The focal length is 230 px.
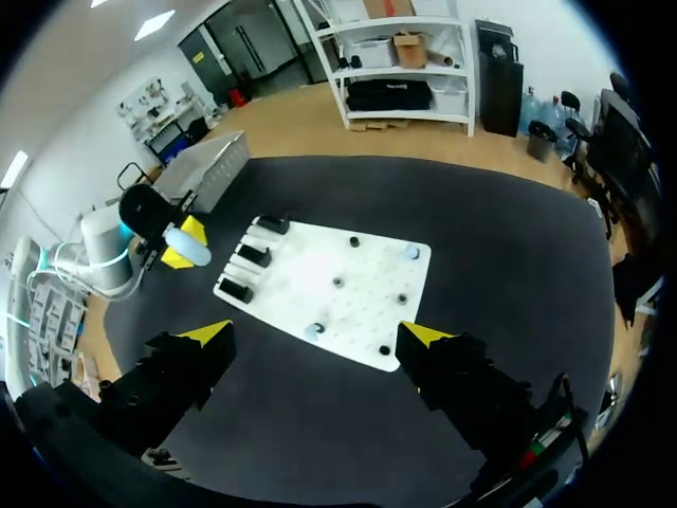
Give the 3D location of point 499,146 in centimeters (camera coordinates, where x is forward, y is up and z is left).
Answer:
(118.0, 76.5, -133.4)

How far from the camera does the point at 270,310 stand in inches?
11.34

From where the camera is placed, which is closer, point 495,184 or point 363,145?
point 495,184

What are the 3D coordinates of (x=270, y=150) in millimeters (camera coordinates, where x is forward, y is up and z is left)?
(2034, 954, 532)

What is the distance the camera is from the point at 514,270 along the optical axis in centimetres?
20.6

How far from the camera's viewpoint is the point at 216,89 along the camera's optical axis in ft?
10.750

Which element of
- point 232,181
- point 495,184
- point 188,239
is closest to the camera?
point 188,239

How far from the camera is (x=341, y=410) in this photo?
19.7 centimetres

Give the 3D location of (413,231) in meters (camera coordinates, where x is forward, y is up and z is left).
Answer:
(0.287, 0.022, -0.120)

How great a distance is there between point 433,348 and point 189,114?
15.882 feet

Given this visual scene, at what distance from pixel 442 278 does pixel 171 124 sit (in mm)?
4453

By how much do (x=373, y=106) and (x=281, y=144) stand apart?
0.958 meters

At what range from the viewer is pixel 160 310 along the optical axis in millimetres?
367

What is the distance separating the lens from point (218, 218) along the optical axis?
451 mm

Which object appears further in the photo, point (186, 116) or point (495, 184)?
point (186, 116)

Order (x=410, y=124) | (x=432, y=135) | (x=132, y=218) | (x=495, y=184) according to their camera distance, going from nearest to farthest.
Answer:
(x=132, y=218)
(x=495, y=184)
(x=432, y=135)
(x=410, y=124)

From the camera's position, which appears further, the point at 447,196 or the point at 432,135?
the point at 432,135

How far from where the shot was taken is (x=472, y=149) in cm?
125.0

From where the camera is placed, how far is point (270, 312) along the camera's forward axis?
28.6cm

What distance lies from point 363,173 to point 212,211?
351 millimetres

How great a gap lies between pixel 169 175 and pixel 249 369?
67.7cm

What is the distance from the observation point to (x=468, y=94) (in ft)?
3.688

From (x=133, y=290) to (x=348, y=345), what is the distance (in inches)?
22.97
